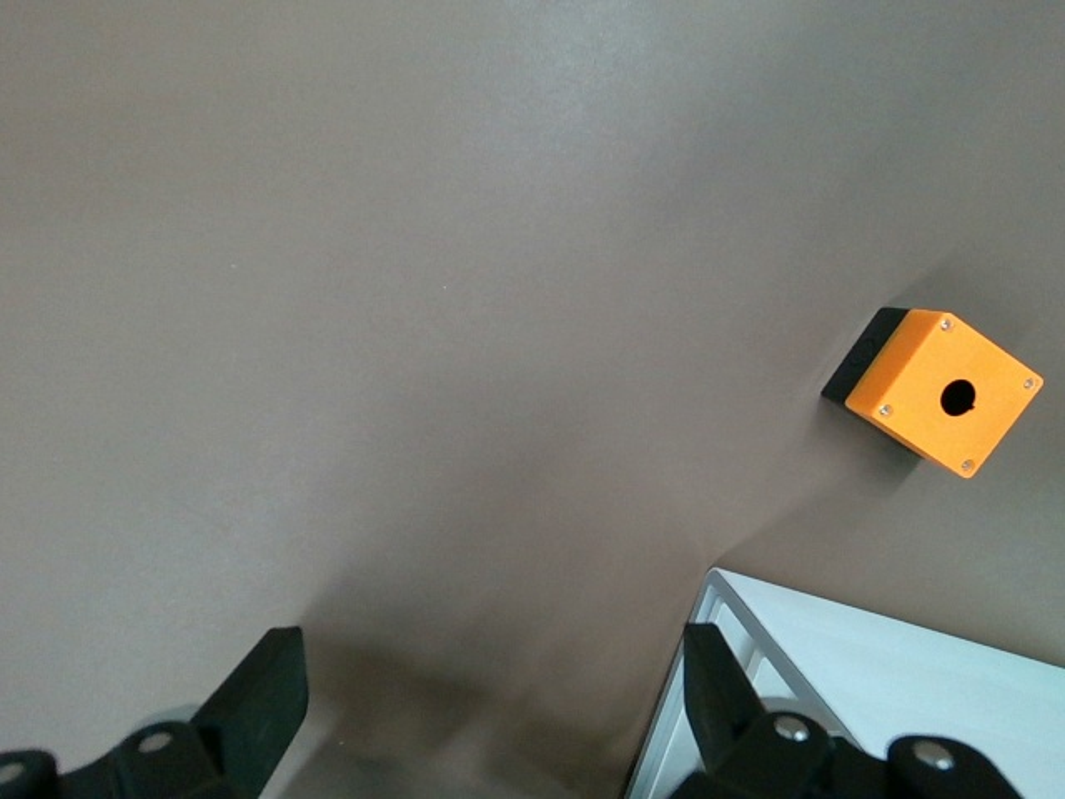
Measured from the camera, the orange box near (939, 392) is 36.7 cm away.
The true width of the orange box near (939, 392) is 8.5 cm.
